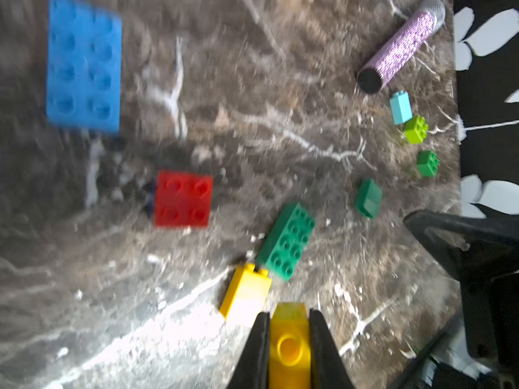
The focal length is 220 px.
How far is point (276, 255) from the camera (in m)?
0.204
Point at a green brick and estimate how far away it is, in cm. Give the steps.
Location: (286, 242)
Edge pixels: (271, 271), (304, 209)
Apparent size = √((304 − 271)² + (271 − 209)²) = 70 px
Real size ≈ 6.3 cm
Distance = focal length × real size ÷ apparent size = 220 × 6.3 ÷ 70 = 19.8 cm
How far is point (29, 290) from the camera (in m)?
0.127
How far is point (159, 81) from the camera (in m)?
0.168
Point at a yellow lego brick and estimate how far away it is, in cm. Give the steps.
Location: (249, 287)
Edge pixels: (228, 288), (264, 302)
Apparent size = √((264 − 228)² + (302 − 288)²) = 39 px
Real size ≈ 3.4 cm
Distance = focal length × real size ÷ apparent size = 220 × 3.4 ÷ 39 = 19.2 cm
